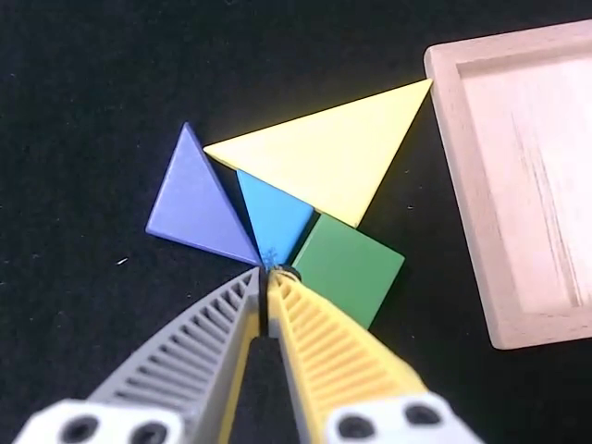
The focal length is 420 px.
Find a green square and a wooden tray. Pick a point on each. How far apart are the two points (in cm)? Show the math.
Green square: at (351, 267), depth ~ 15.5 cm
Wooden tray: at (462, 185), depth ~ 16.2 cm
Gap across the image ~ 5.3 cm
Depth gap = 16.2 - 15.5 = 0.7 cm
Straight-line distance = sqrt(gap across the image**2 + depth gap**2) = sqrt(5.3**2 + 0.7**2) = 5.3 cm
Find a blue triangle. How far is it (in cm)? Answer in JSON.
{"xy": [199, 204], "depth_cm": 16.2}
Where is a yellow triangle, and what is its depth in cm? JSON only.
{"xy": [329, 158], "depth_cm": 16.4}
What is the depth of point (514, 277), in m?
0.16
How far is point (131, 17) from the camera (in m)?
0.20
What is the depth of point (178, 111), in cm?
18.7
